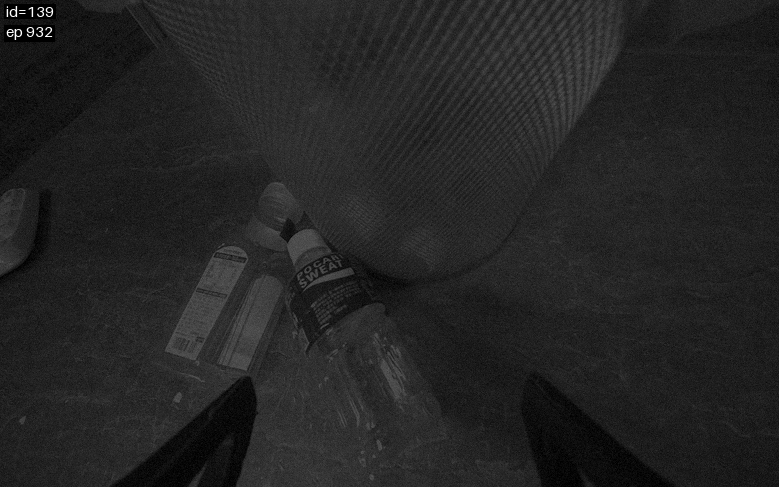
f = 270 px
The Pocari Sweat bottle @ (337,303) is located 8.8 cm from the end effector's fingertips.
